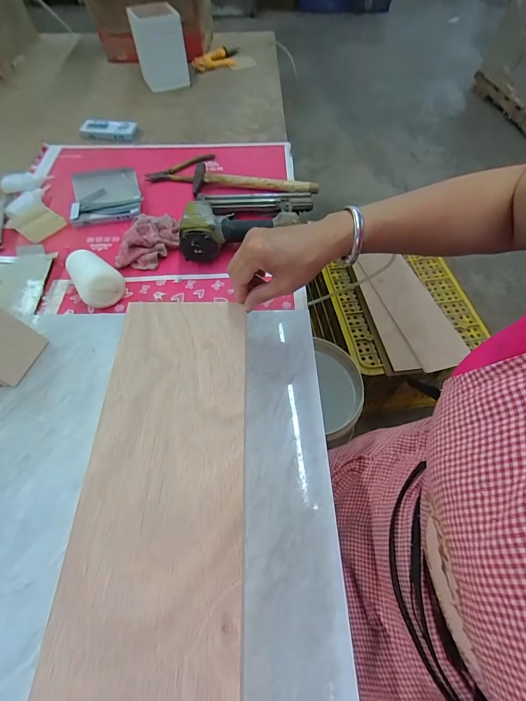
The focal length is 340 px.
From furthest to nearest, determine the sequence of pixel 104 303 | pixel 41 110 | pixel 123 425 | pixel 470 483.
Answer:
pixel 41 110
pixel 104 303
pixel 123 425
pixel 470 483

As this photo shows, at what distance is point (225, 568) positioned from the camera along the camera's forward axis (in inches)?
10.41

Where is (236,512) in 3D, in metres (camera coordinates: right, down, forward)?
(-0.022, 0.138, 0.286)

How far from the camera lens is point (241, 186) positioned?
0.663 m

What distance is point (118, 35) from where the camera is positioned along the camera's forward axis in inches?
38.10

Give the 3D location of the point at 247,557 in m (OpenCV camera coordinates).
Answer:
(-0.015, 0.204, 0.332)

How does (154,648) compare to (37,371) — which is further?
(37,371)

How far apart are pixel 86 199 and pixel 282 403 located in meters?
0.569

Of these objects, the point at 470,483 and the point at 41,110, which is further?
the point at 41,110

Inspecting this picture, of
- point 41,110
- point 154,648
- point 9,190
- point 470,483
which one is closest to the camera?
point 470,483

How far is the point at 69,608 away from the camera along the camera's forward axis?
0.824 ft

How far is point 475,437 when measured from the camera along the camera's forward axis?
0.672ft

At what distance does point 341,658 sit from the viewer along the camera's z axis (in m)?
0.294

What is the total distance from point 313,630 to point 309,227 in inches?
15.37

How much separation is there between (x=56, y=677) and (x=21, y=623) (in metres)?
0.112

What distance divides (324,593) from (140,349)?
30.4 centimetres

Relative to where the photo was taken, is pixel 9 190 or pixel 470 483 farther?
pixel 9 190

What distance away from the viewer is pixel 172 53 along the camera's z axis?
0.883 m

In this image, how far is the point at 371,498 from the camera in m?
0.403

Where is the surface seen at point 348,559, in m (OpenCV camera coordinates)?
(0.099, 0.242, 0.389)

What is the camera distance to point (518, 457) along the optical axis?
0.581 ft

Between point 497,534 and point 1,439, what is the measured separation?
1.582 ft

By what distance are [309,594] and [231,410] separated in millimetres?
187
